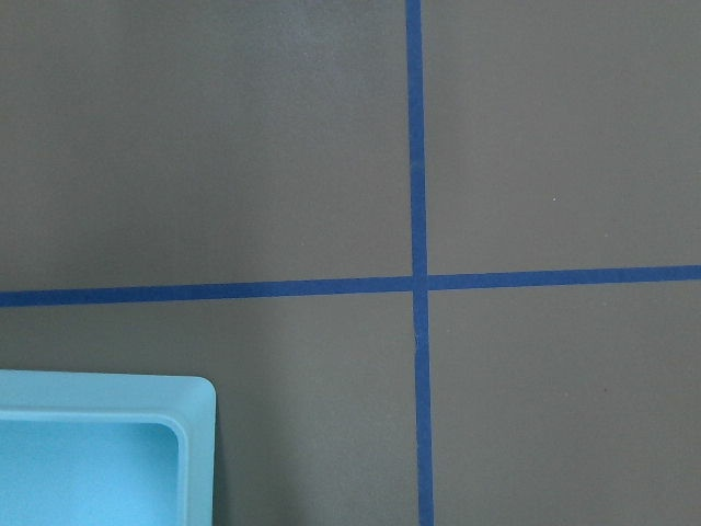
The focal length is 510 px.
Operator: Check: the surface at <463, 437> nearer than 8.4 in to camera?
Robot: No.
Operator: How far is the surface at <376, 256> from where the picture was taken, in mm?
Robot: Around 339 mm.
